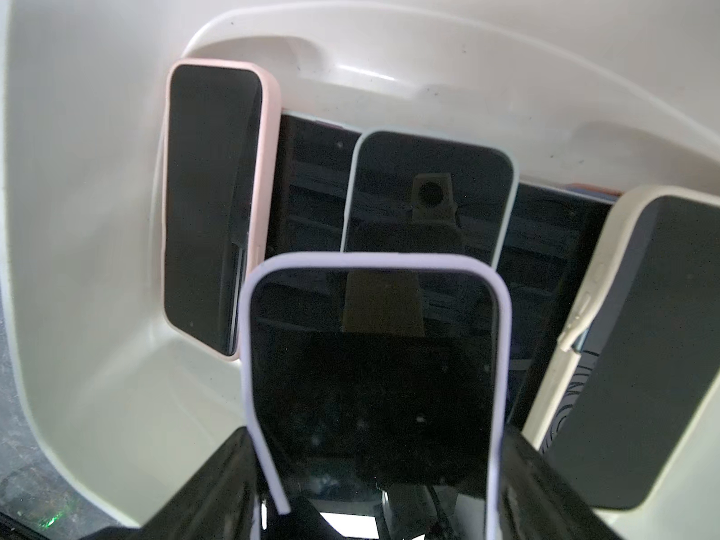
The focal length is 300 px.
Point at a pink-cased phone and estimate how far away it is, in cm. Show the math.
Position in the image: (270, 104)
Endpoints: (199, 343), (227, 60)
Span in pixels = √((227 − 199)² + (343 − 60)²) = 284 px
True span ≈ 15.0 cm
Distance from the camera = focal length × true span ÷ span in pixels = 300 × 15.0 ÷ 284 = 15.8 cm
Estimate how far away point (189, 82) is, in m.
0.160
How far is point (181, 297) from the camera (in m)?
0.190
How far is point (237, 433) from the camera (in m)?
0.086
